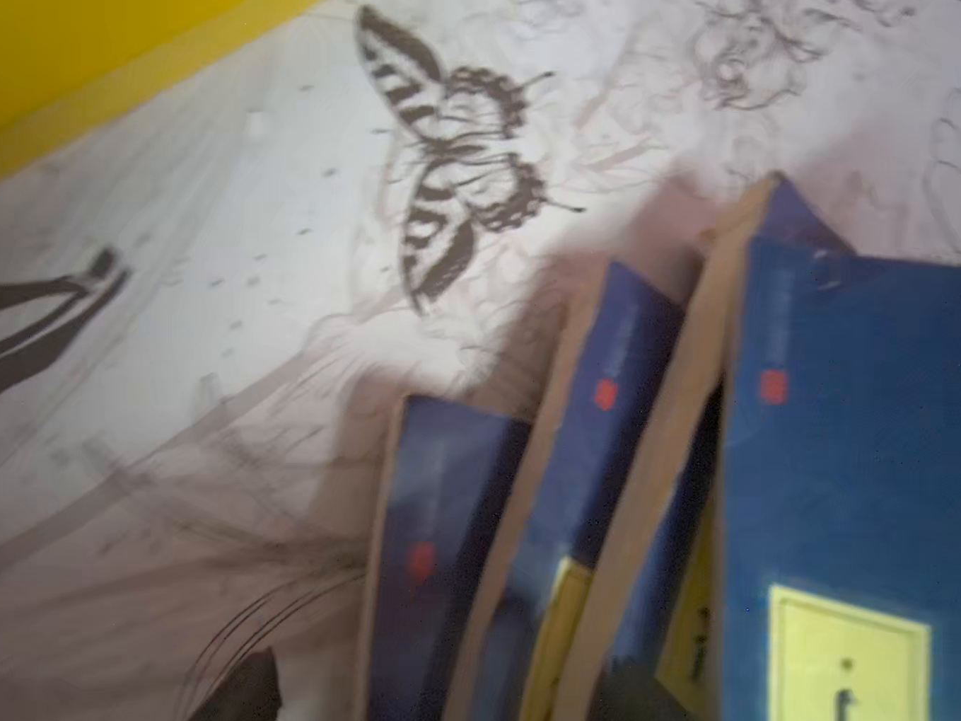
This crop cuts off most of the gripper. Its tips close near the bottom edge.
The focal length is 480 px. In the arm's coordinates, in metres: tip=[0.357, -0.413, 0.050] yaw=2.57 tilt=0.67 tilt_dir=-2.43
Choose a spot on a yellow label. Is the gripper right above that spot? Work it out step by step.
Yellow label: pixel (846, 654)
Where the gripper would land: (432, 681)
Error right in the picture ≈ 0.074 m
Error up in the picture ≈ 0.006 m
Picture right, in the arm's axes = (cos(yaw), sin(yaw)) = (cos(2.57), sin(2.57)) = (-0.841, 0.541)
Picture up, in the arm's axes = (-sin(yaw), cos(yaw)) = (-0.541, -0.841)
Move = error right * picture right + error up * picture up = 0.074 * (-0.841, 0.541) + 0.006 * (-0.541, -0.841) = (-0.065, 0.035) m
New position = tip + move = (0.357, -0.413) + (-0.065, 0.035) = (0.292, -0.378) m
Length of the move = sqrt((-0.065)^2 + 0.035^2) = 0.074 m
Lined up (within 0.02 m)? 0.074 >= 0.02, so no
